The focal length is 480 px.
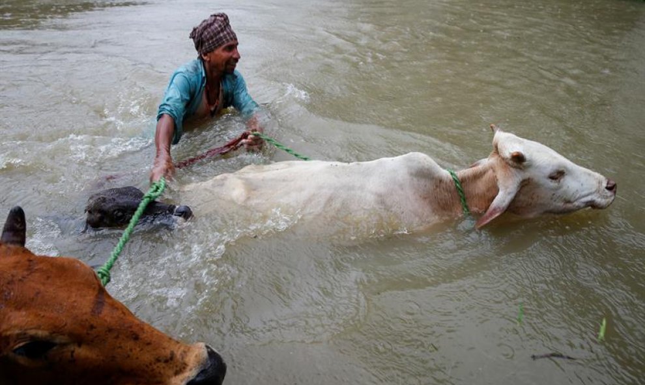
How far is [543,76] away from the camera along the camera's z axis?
709cm

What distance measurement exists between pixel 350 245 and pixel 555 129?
11.2 ft

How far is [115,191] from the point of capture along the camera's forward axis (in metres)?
3.47

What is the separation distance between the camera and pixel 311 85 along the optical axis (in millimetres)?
6965

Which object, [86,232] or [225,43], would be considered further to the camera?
[225,43]

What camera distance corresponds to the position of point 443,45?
28.1ft

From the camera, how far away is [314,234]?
3404 millimetres

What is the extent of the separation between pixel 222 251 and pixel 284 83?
420 cm

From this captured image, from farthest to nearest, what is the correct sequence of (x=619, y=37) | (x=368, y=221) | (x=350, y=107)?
(x=619, y=37), (x=350, y=107), (x=368, y=221)

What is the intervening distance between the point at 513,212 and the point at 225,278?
86.6 inches

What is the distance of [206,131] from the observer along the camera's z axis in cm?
530

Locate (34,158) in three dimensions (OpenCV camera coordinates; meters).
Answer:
(-2.92, -0.34, 4.88)

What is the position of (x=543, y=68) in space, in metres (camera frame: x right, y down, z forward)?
(3.39, -1.90, 7.40)

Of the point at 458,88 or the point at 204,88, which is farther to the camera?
the point at 458,88

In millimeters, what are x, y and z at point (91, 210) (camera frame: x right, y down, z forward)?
(-1621, 128, 3377)

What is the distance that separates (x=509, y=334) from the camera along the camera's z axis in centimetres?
280

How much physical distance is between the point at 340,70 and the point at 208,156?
3.60 m

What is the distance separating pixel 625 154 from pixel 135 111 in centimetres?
570

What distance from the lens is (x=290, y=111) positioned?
6078 mm

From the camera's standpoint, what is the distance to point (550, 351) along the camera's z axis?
8.80 ft

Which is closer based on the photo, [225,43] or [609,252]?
[609,252]

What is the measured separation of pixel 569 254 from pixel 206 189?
9.08 ft

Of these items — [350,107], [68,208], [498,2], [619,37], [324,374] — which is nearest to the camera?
[324,374]
